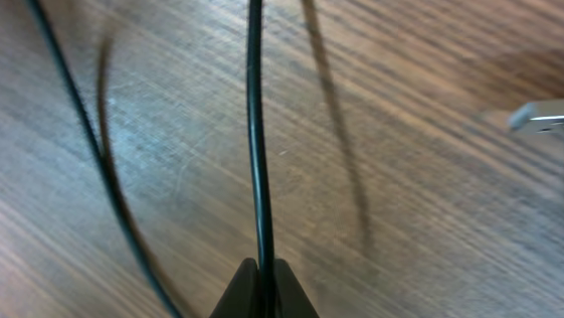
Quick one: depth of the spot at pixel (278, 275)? 3.2 inches
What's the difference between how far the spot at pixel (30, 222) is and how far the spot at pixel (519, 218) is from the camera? 2.4 inches
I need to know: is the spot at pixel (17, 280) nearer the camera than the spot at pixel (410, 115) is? No
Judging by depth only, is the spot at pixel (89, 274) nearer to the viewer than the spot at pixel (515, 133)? No
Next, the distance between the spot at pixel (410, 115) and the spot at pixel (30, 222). 7.2 inches
